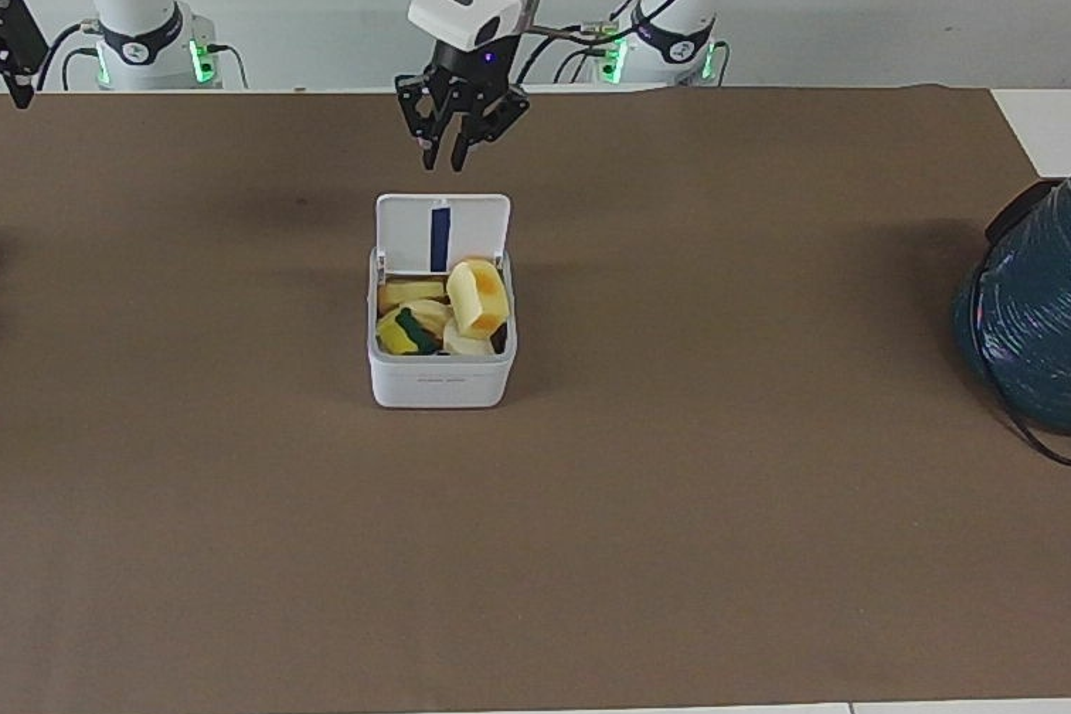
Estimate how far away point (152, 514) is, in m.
0.881
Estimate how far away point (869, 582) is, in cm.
85.6
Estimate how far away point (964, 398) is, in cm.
97.7
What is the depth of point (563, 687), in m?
0.793
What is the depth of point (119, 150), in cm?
117.0
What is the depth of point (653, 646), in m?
0.816
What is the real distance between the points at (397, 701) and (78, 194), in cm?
72.5
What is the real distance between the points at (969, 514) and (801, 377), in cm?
20.7
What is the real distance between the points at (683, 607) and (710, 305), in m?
0.359
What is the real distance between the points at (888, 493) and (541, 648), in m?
0.405
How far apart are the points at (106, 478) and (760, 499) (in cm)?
67.7
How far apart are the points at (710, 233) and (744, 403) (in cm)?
23.6
